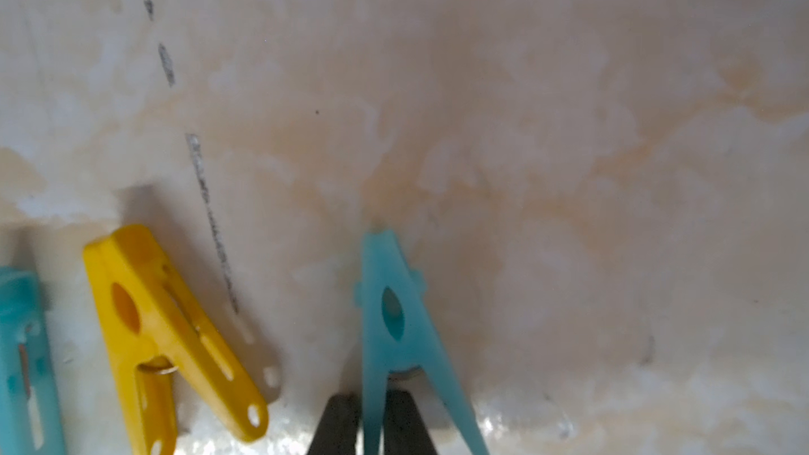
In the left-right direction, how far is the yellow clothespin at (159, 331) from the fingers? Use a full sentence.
I need to move sideways to line up with the yellow clothespin at (159, 331), and the move is 46 millimeters to the left.
